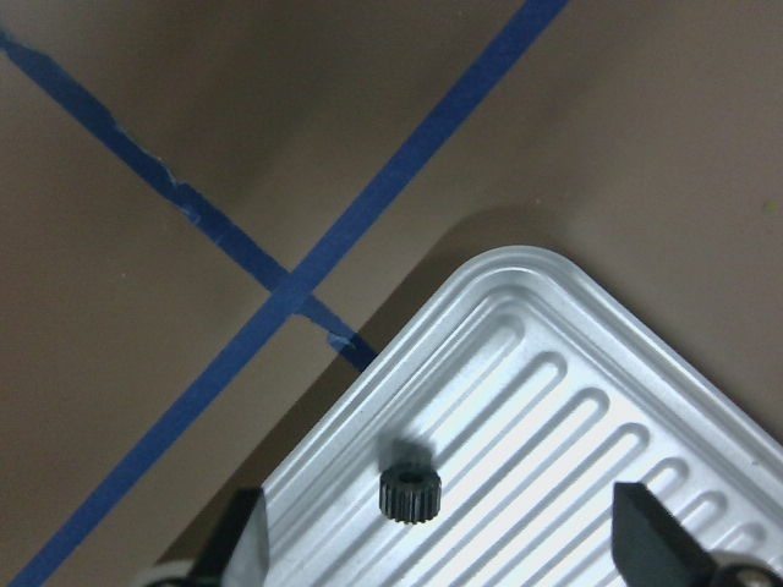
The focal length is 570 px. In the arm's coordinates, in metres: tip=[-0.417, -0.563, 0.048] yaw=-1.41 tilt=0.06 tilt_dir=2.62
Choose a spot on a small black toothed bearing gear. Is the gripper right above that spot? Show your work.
Small black toothed bearing gear: at (409, 483)
Where the gripper would land: (431, 435)
Offset right in the image ≈ -0.008 m
Offset up in the image ≈ -0.014 m
Image right, in the arm's axes = (cos(yaw), sin(yaw)) = (cos(-1.41), sin(-1.41)) = (0.160, -0.987)
Image up, in the arm's axes = (-sin(yaw), cos(yaw)) = (0.987, 0.160)
Move = offset right × image right + offset up × image up = -0.008 × (0.160, -0.987) + (-0.014) × (0.987, 0.160) = (-0.015, 0.006) m
Target = tip + move = (-0.417, -0.563) + (-0.015, 0.006) = (-0.432, -0.557) m
Distance to move = √((-0.015)² + 0.006²) = 0.016 m
Lined up (within 0.02 m)? 0.016 < 0.02, so yes
